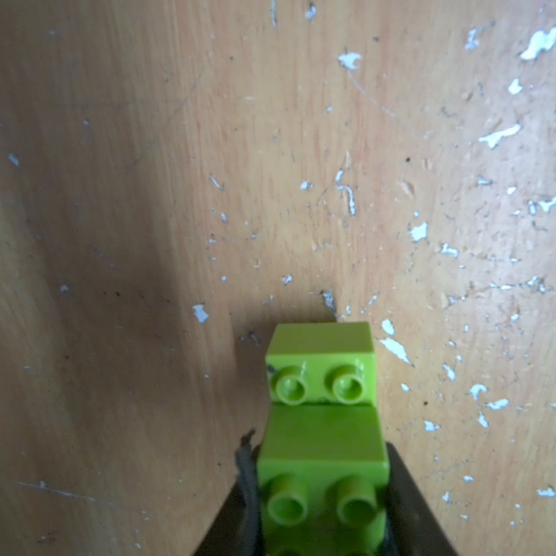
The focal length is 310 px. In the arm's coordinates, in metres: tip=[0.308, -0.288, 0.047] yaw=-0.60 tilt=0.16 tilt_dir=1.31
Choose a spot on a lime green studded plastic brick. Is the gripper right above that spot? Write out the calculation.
Lime green studded plastic brick: at (324, 468)
Spot straight below the gripper: (318, 458)
Gap right in the image ≈ 0.002 m
Gap up in the image ≈ 0.020 m (as if seen from straight overhead; perspective puts the point's pixel below the landing spot)
Image right, in the arm's axes = (cos(yaw), sin(yaw)) = (cos(-0.60), sin(-0.60)) = (0.825, -0.565)
Image up, in the arm's axes = (-sin(yaw), cos(yaw)) = (0.565, 0.825)
Move = gap right · image right + gap up · image up = 0.002 · (0.825, -0.565) + 0.020 · (0.565, 0.825) = (0.013, 0.015) m
Target = tip + move = (0.308, -0.288) + (0.013, 0.015) = (0.321, -0.273) m
Distance to move = √(0.013² + 0.015²) = 0.01985 m
Lined up (within 0.02 m)? 0.01985 < 0.02, so yes
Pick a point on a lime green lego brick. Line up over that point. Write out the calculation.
Lime green lego brick: at (321, 356)
Spot straight below the gripper: (318, 458)
Gap right in the image ≈ 0.001 m
Gap up in the image ≈ 0.034 m
Image right, in the arm's axes = (cos(yaw), sin(yaw)) = (cos(-0.60), sin(-0.60)) = (0.825, -0.565)
Image up, in the arm's axes = (-sin(yaw), cos(yaw)) = (0.565, 0.825)
Move = gap right · image right + gap up · image up = 0.001 · (0.825, -0.565) + 0.034 · (0.565, 0.825) = (0.020, 0.027) m
Target = tip + move = (0.308, -0.288) + (0.020, 0.027) = (0.328, -0.261) m
Distance to move = √(0.020² + 0.027²) = 0.034 m
Lined up before moving (within 0.02 m)? 0.034 ≥ 0.02, so no
